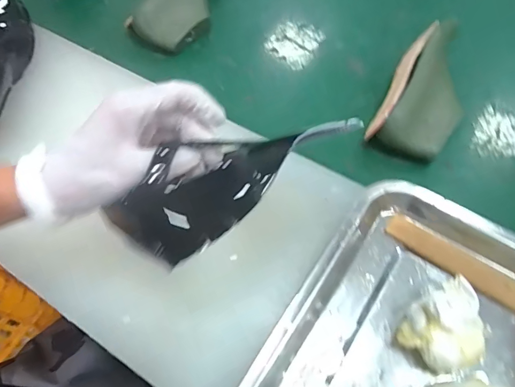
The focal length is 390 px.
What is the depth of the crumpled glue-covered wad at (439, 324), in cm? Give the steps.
Edges: (449, 279), (448, 373)
True span ~ 6.9 cm
Span in the image = sqrt((449 - 448)**2 + (373 - 279)**2) = 94 px
Depth = focal length * true span / span in the image = 390 * 6.9 / 94 = 28.6 cm
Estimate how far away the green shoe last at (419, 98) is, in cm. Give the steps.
Edges: (454, 21), (391, 148)
True span ~ 16.5 cm
Span in the image = sqrt((454 - 391)**2 + (148 - 21)**2) = 142 px
Depth = focal length * true span / span in the image = 390 * 16.5 / 142 = 45.3 cm
